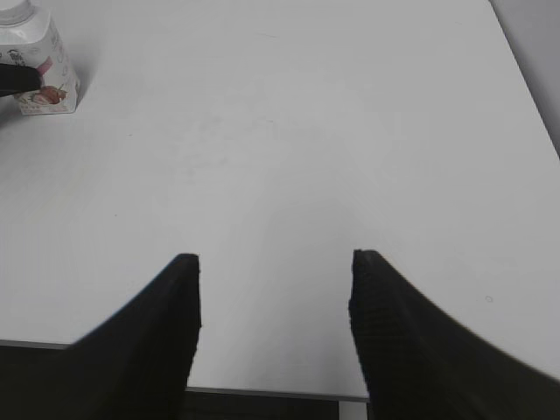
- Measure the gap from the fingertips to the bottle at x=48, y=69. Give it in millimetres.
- 379 mm.
